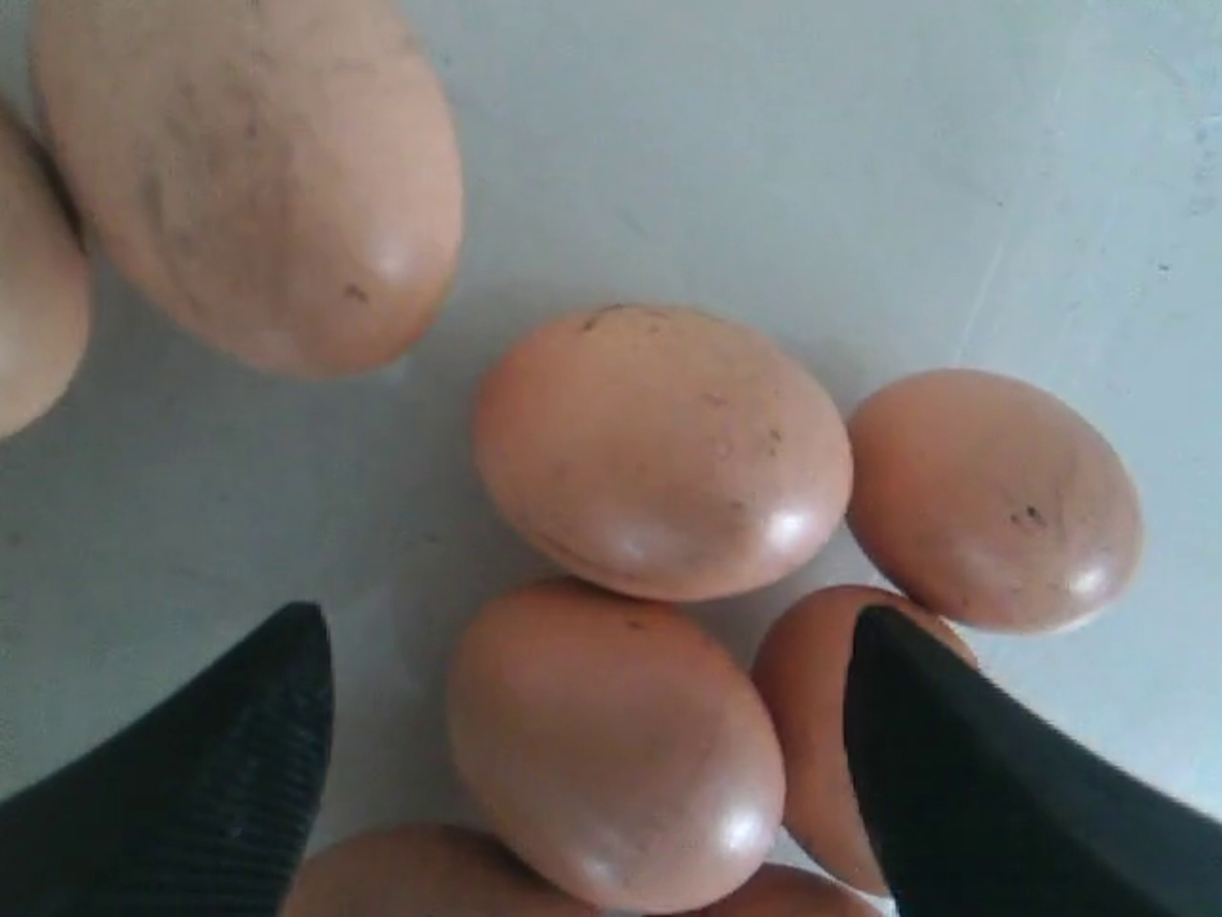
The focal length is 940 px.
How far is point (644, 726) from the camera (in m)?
0.12
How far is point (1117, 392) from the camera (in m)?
0.21
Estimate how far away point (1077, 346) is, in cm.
20.6
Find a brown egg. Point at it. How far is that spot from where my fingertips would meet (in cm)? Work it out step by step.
Where the fingertips would meet: at (603, 671), depth ≈ 12.0 cm
Brown egg: at (617, 753), depth ≈ 12.2 cm
Forward = object depth - fingertip depth = 12.2 - 12.0 = 0.2 cm
Right of the fingertips ≈ 0.2 cm
Down from the fingertips ≈ 1.1 cm
Total distance = √(forward² + right² + down²) = √(0.2² + 0.2² + 1.1²) = 1.1 cm
